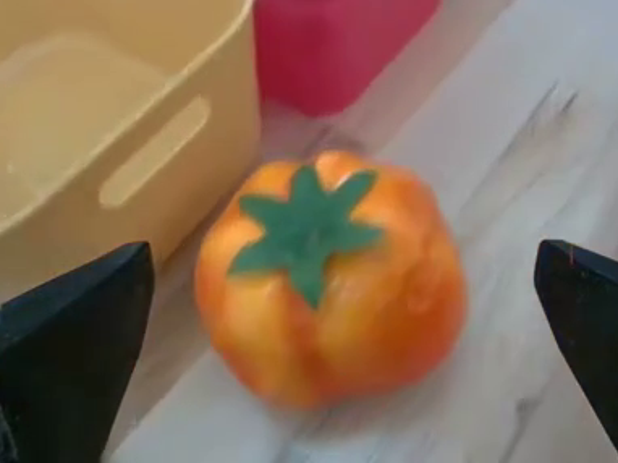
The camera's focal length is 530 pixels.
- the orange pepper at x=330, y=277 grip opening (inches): 3
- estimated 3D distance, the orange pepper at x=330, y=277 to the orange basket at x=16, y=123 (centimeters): 22
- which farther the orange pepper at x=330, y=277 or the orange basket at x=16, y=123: orange basket
